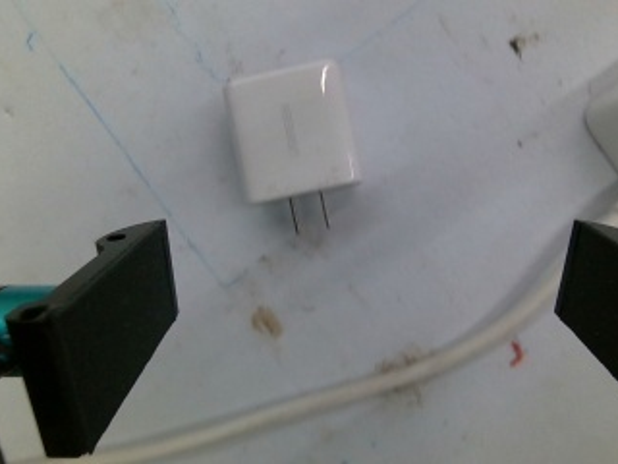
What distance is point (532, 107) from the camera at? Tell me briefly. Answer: The picture puts point (532, 107) at a depth of 179 millimetres.
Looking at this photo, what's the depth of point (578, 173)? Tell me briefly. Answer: The picture puts point (578, 173) at a depth of 178 millimetres.
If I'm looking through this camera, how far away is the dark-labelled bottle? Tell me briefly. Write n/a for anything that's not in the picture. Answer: n/a
